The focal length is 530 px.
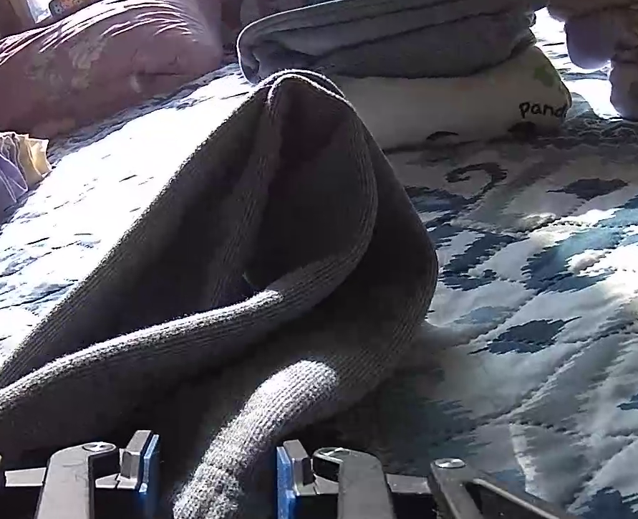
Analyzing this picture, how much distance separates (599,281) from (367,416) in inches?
4.63

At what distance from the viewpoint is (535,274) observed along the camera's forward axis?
0.753 ft

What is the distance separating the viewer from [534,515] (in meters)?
0.073

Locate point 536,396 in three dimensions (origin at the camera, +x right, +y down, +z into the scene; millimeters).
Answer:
(77, 45, 169)

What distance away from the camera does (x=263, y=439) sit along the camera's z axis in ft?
0.398

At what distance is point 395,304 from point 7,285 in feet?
1.188

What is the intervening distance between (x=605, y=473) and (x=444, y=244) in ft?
0.508

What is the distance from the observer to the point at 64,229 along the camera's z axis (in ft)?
1.526

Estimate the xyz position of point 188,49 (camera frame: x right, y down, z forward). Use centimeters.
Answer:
(-30.1, -52.4, 122.0)

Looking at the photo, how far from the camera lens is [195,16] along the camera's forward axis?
1346 millimetres

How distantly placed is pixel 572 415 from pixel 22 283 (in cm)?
39.8

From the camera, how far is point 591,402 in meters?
0.158

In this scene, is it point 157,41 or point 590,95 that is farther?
point 157,41

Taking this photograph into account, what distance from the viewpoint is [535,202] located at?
281mm

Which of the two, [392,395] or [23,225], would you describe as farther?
[23,225]

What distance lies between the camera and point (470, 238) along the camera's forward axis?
26.9 centimetres

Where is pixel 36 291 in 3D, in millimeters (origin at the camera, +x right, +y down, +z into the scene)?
(-210, 22, 360)

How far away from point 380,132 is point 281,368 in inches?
11.26

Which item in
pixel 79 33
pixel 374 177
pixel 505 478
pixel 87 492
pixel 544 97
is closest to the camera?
pixel 87 492

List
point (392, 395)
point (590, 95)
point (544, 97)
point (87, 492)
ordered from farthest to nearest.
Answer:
point (590, 95) > point (544, 97) > point (392, 395) > point (87, 492)

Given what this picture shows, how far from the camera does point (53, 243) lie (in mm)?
441

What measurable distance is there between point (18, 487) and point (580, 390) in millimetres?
168

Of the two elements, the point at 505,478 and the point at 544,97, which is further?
the point at 544,97
